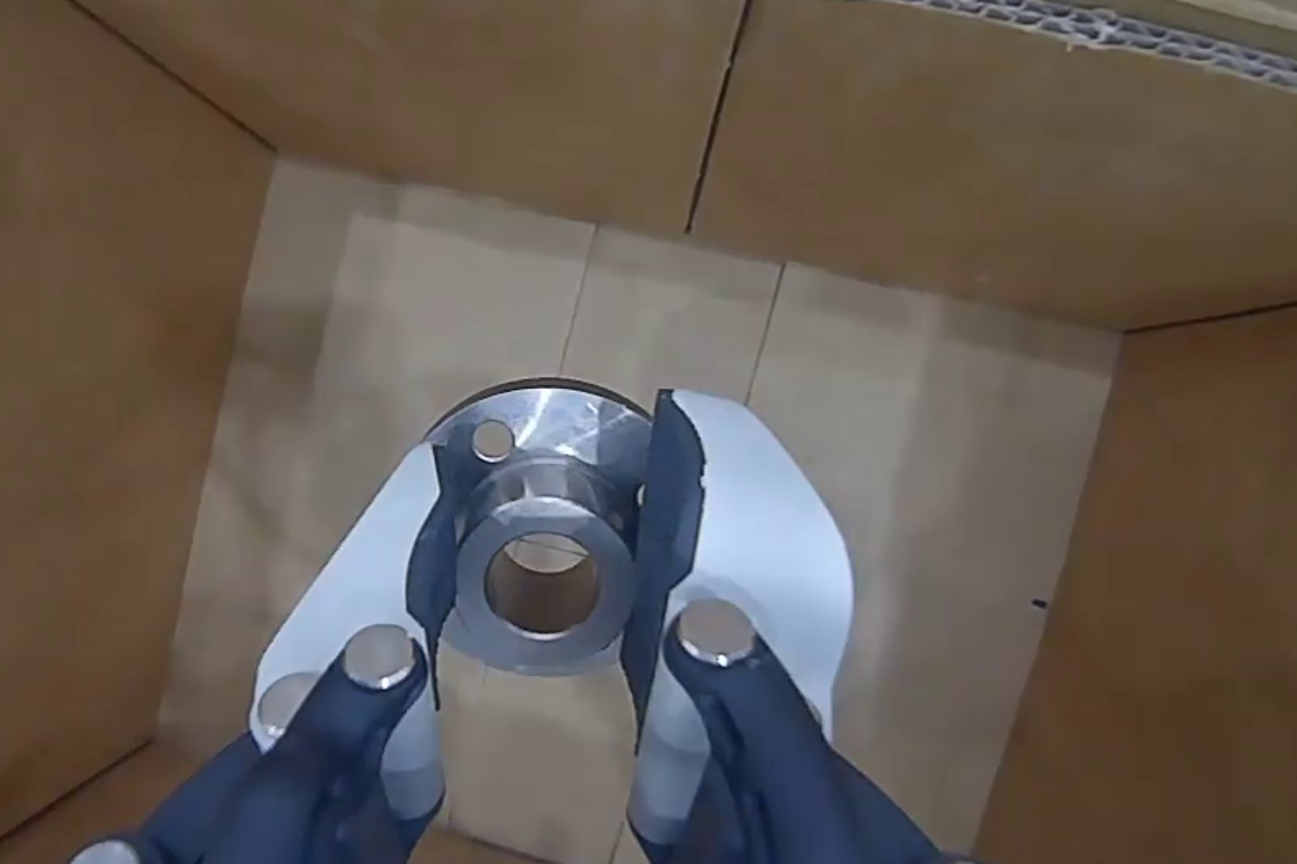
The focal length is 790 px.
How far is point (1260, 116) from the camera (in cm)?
10.1
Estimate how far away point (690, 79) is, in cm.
14.0
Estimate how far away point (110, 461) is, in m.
0.226
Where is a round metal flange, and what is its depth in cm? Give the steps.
Pixel: (544, 459)
Edge pixels: (539, 381), (539, 673)
Size in pixels = 673 - 381 = 292 px
True size ≈ 4.8 cm
Distance from the camera = focal length * true size / size in pixels = 790 * 4.8 / 292 = 13.0 cm
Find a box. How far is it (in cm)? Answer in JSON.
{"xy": [1075, 82], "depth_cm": 10.8}
